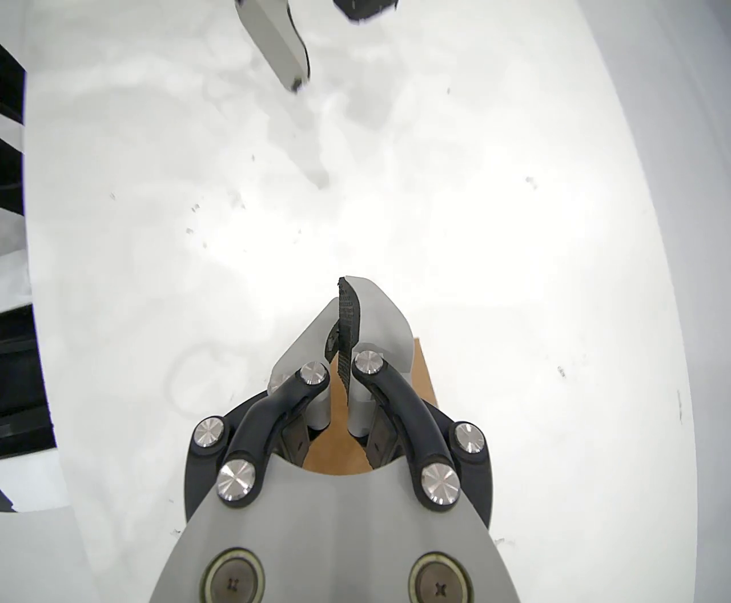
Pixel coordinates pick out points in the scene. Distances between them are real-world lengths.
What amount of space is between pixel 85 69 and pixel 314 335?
35.9 centimetres

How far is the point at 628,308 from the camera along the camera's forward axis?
0.24 metres

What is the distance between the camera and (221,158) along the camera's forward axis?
23.9cm

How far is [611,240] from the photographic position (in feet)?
0.80

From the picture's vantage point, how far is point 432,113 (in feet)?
0.81

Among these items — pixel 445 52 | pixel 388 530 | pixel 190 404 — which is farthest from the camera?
pixel 445 52

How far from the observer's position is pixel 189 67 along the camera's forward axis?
0.24 meters

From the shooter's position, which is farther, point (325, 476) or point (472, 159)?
point (472, 159)

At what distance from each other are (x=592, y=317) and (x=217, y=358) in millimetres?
339

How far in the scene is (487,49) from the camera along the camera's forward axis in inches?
9.89

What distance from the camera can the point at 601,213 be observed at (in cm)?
24.5

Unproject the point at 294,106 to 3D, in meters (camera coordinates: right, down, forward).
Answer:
(-0.044, -0.173, 0.243)

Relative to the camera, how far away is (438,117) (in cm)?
24.6

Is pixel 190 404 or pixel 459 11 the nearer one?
pixel 190 404

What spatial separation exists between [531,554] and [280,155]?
425mm

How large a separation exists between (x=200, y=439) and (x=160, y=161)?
0.26 metres

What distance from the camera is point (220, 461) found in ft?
0.22

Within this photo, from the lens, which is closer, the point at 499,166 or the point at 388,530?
the point at 388,530

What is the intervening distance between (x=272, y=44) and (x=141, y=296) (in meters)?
0.21

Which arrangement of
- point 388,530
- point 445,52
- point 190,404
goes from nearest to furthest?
1. point 388,530
2. point 190,404
3. point 445,52

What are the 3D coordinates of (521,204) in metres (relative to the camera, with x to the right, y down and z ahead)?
(0.165, -0.087, 0.243)

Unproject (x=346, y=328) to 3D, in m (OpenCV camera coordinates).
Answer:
(0.000, 0.012, 0.107)

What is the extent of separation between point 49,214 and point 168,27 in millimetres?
209
